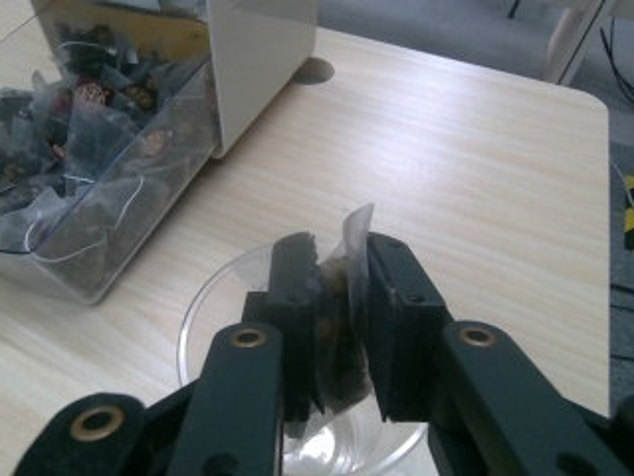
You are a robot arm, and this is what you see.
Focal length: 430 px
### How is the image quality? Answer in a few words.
Slightly soft, with glare on the table.

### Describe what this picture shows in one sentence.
A dark robot gripper holds a small translucent bag above a clear round container on a light wood table, beside a clear bin filled with similar bags.

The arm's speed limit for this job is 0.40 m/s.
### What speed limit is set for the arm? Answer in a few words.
0.40 m/s

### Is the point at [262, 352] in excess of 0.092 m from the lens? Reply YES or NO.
NO

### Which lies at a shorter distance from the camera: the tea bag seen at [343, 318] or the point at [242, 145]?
The tea bag seen at [343, 318]

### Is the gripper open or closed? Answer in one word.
Closed

